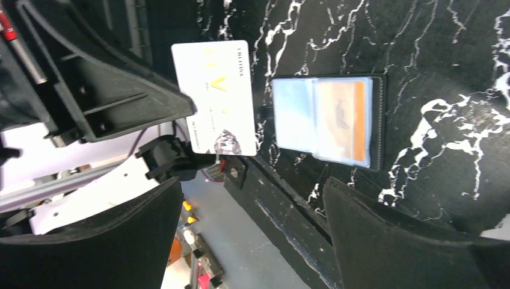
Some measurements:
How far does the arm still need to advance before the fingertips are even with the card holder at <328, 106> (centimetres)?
14.3 centimetres ahead.

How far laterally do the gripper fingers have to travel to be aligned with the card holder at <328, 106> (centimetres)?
Something like 8.7 centimetres right.

